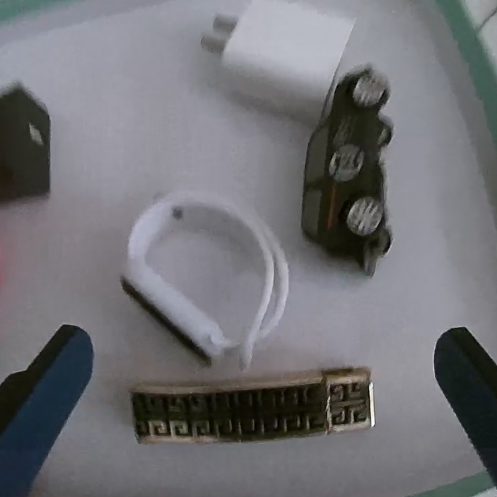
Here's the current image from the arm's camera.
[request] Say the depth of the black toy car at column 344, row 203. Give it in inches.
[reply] Maybe 4.9 in.
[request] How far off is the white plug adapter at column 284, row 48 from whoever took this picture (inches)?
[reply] Looks like 5.7 in.
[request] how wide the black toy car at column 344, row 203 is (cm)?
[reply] Probably around 2.6 cm.
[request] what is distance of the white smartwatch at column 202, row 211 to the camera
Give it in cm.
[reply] Close to 14.3 cm.
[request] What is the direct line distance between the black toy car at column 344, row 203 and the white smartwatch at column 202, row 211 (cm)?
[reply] About 4.9 cm apart.
